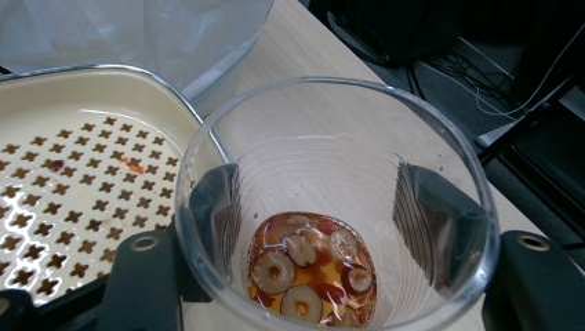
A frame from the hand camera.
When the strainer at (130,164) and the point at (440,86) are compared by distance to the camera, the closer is the strainer at (130,164).
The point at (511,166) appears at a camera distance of 0.929 m.
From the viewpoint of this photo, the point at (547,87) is 1.628 m away.
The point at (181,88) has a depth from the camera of 0.249 m.
